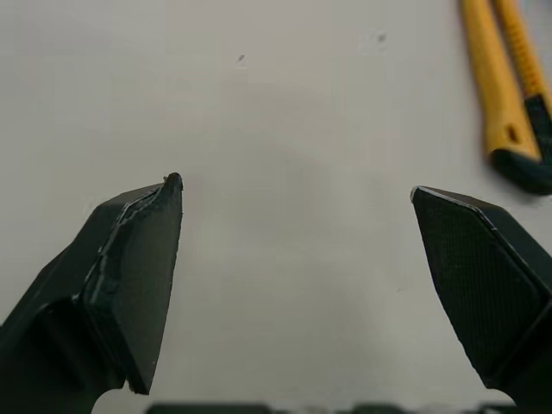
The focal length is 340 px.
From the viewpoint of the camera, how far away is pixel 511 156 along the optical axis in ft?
0.502

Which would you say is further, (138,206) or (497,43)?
(497,43)

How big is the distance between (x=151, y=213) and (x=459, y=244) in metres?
0.068

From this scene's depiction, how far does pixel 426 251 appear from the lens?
0.304 feet

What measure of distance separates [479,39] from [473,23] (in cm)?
1.4

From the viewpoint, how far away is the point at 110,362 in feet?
0.198

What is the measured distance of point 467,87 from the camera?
0.175m

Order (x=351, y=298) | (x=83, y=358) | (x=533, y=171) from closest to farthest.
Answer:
(x=83, y=358), (x=351, y=298), (x=533, y=171)

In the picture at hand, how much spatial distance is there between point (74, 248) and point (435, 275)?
0.272ft

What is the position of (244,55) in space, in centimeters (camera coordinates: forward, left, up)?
(16.6, 1.6, 7.5)

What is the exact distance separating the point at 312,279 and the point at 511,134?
128mm

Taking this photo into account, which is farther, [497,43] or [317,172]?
[497,43]

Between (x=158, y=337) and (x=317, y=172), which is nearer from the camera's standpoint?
(x=158, y=337)

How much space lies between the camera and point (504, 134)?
0.158 meters

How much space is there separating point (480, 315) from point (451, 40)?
176 millimetres

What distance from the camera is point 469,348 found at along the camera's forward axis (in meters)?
0.072

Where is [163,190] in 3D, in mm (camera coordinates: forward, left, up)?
(83, 28, 4)

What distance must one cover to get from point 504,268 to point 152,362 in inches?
2.82

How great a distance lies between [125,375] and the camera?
0.206ft

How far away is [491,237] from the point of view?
0.065 metres

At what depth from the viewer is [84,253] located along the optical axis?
59 mm

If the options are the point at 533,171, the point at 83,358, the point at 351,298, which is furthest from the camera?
the point at 533,171

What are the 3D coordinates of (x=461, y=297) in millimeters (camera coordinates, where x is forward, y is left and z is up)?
(75, -41, -20)
